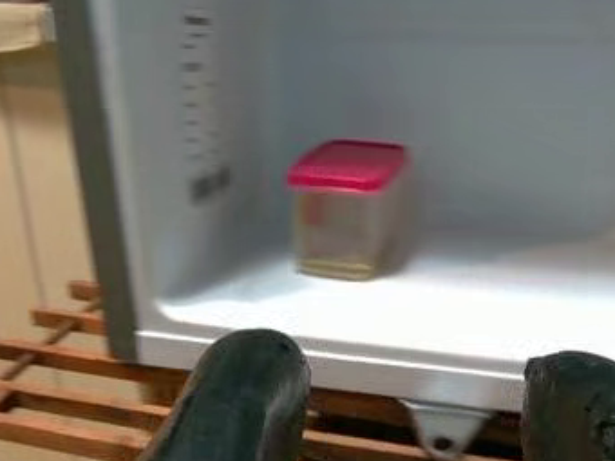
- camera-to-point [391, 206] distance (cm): 47.6
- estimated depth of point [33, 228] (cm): 96.6
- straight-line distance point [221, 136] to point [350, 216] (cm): 11.4
